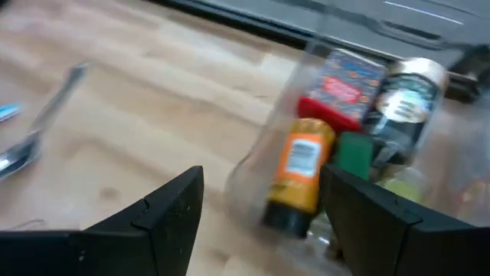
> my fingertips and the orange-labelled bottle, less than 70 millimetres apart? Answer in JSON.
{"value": false}
